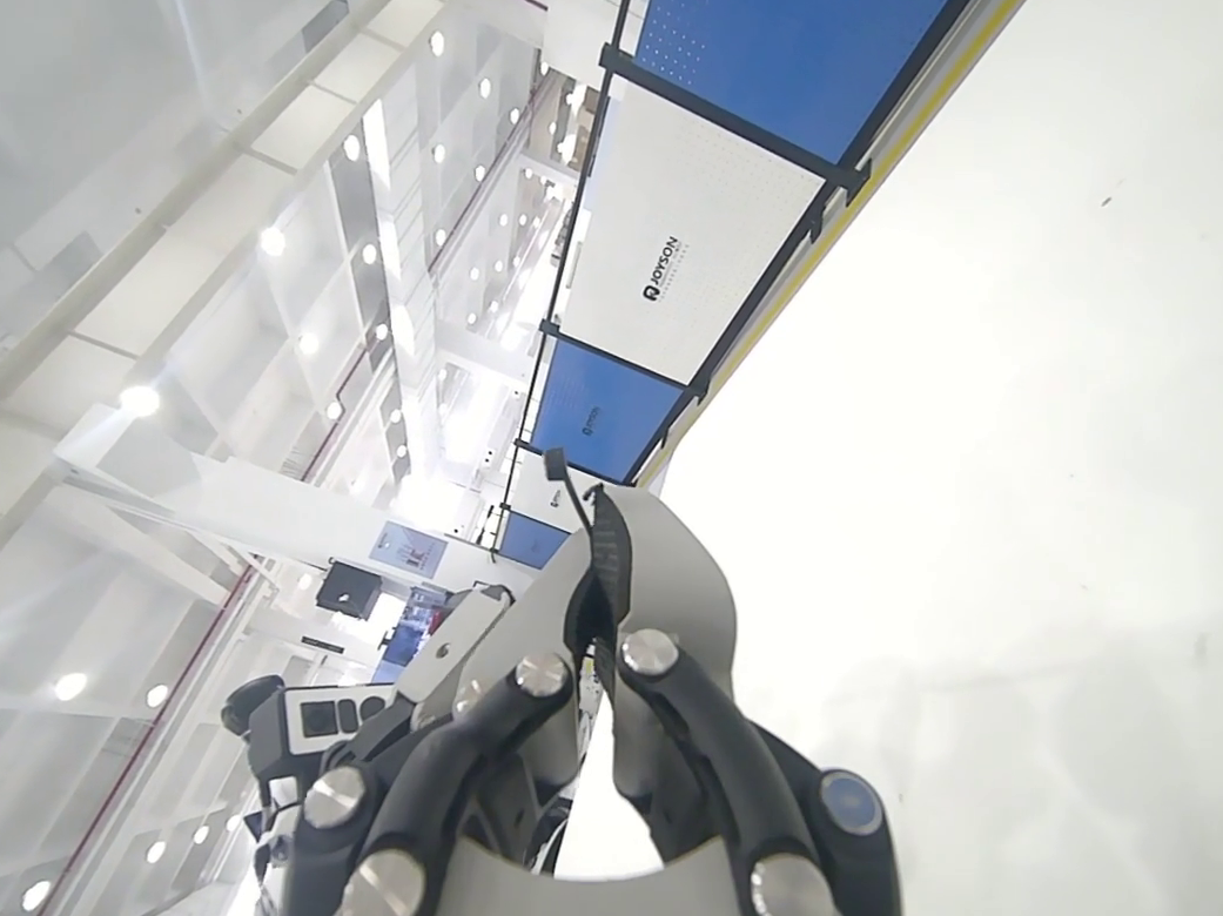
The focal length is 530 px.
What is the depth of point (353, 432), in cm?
720.7
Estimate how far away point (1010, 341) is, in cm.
22.2
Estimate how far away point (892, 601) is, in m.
0.236
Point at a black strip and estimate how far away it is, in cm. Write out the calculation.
Location: (611, 60)
Endpoints: (600, 53), (854, 184)
Size in the image = sqrt((854 - 600)^2 + (184 - 53)^2) = 286 px
True size: about 108.1 cm
Distance from the camera = focal length * true size / size in the image = 530 * 108.1 / 286 = 200.3 cm
